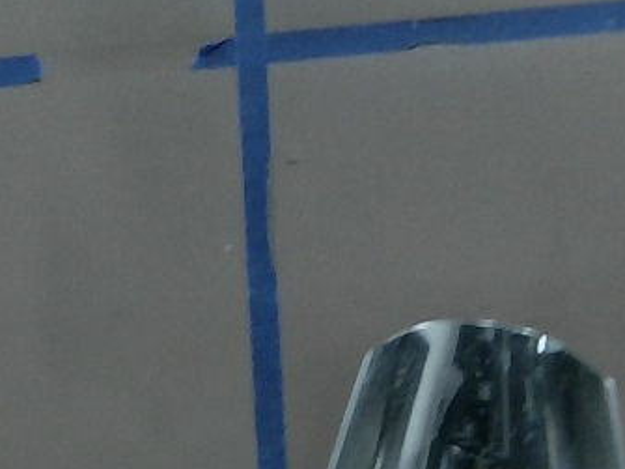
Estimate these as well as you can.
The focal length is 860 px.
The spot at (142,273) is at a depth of 28.6 cm.
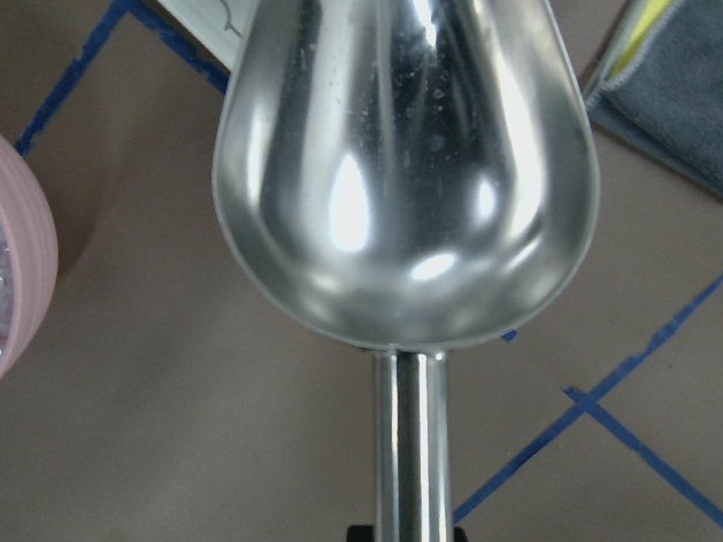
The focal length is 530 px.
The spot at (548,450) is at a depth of 38.3 cm.
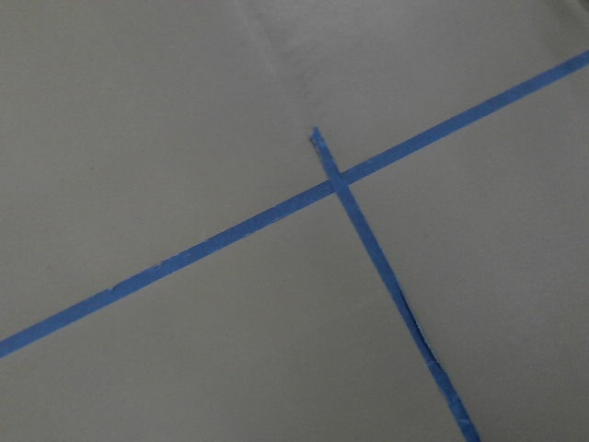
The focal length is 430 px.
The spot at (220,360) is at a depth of 27.8 cm.
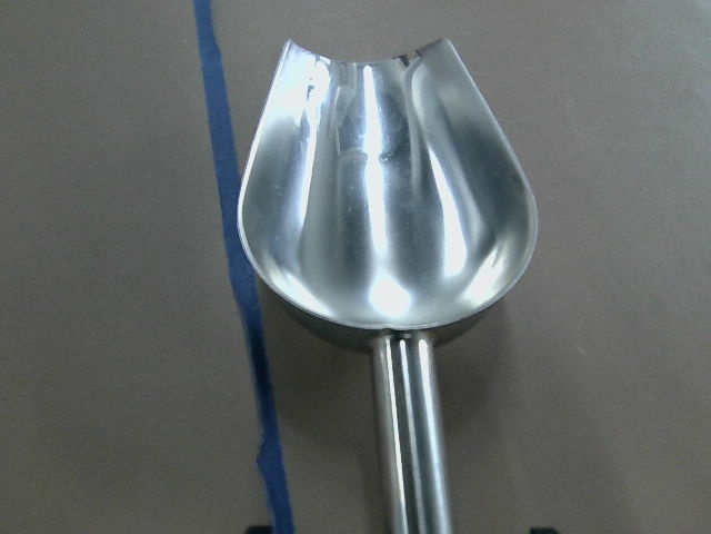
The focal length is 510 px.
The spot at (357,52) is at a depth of 24.8 cm.
